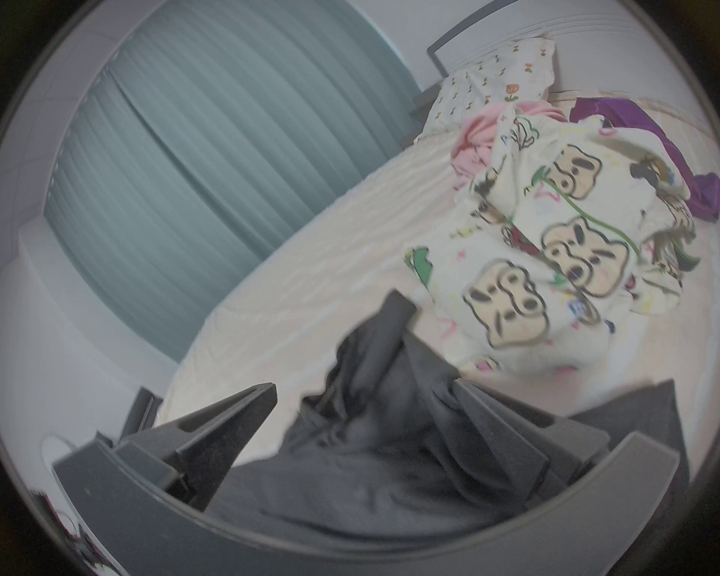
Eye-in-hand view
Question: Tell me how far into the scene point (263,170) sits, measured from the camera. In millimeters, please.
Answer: approx. 1033 mm

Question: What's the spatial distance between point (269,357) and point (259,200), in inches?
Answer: approx. 47.5 in

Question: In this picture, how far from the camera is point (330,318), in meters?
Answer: approx. 0.245 m

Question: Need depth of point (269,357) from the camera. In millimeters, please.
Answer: approx. 269 mm

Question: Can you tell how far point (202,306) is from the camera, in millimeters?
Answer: approx. 1388 mm

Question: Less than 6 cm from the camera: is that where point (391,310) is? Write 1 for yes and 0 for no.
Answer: 0

